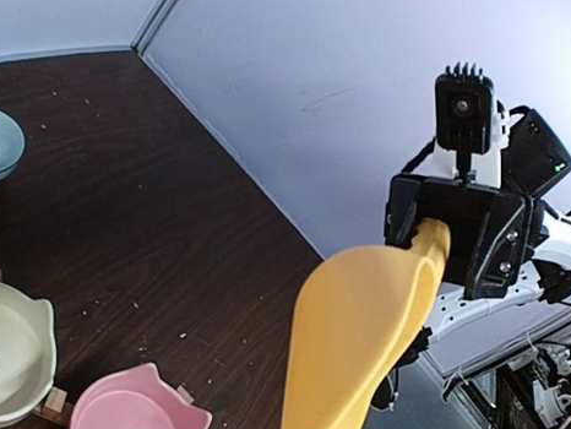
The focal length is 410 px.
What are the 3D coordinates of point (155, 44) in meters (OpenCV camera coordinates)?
(-0.289, -0.387, 0.851)

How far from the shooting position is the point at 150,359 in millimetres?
422

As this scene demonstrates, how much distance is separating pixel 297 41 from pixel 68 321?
0.614 m

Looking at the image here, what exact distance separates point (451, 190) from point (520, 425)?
1.403 meters

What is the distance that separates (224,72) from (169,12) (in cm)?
19.8

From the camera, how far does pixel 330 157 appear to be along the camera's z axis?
78.0 cm

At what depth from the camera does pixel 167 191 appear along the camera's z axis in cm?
61.2

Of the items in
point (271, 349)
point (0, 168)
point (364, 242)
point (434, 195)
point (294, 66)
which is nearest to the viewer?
point (434, 195)

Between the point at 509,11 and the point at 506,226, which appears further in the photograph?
the point at 509,11

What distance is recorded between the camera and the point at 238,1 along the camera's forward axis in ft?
2.465

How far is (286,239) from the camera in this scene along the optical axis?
74.4 centimetres

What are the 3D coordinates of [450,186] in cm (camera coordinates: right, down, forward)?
(10.6, -1.9, 25.3)

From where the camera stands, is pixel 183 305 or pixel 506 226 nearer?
pixel 506 226

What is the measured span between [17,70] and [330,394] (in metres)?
0.692

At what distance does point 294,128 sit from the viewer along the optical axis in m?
0.791

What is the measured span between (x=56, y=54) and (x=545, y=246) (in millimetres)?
818

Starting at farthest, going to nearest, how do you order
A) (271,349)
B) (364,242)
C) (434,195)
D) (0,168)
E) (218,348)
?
(364,242) → (271,349) → (218,348) → (0,168) → (434,195)

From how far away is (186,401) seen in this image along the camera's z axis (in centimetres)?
37.9

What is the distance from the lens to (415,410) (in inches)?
27.00

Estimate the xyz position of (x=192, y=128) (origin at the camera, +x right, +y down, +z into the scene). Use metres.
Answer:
(-0.176, -0.167, 0.768)

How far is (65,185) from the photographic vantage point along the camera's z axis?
48.8 centimetres

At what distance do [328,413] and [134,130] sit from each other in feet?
2.121

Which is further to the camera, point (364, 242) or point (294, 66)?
point (364, 242)
